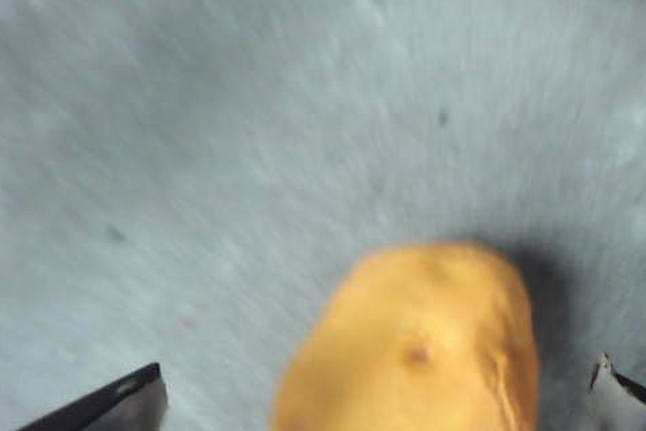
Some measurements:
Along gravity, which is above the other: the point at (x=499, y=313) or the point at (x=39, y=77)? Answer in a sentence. The point at (x=499, y=313) is higher.
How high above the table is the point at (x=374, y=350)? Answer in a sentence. Its height is 53 mm.
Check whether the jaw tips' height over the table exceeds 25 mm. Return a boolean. true
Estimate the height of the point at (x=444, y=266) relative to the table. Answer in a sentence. Its height is 47 mm.
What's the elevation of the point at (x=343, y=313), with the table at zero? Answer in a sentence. Its height is 46 mm.
